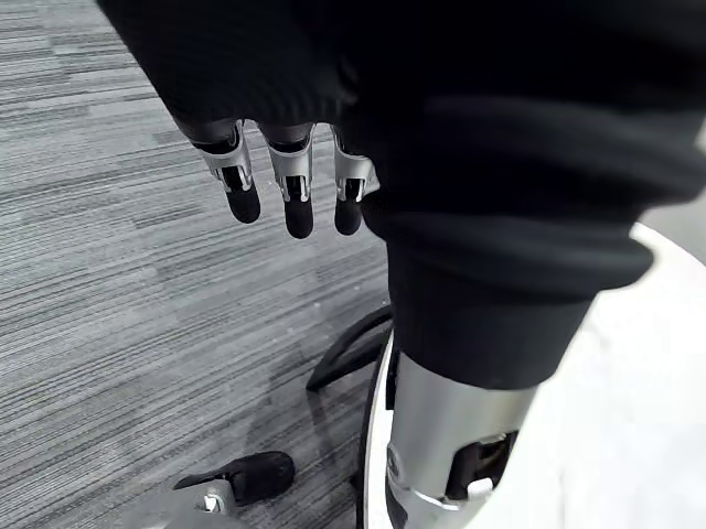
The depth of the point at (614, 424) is 14 in.
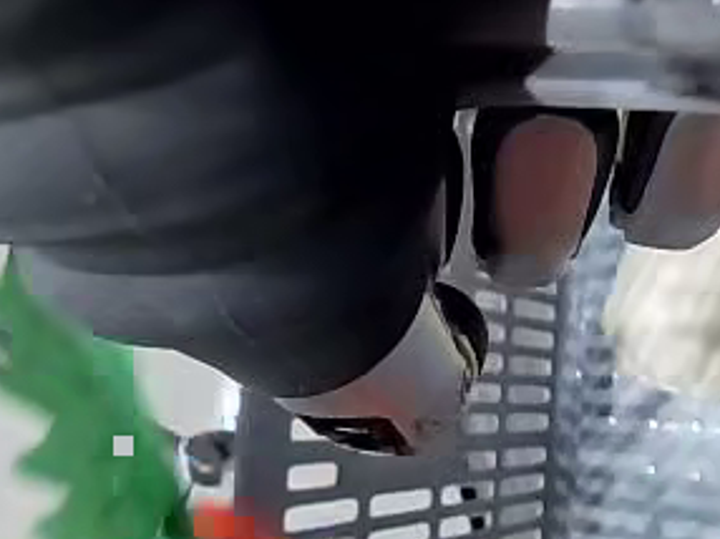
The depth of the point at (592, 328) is 14 in.
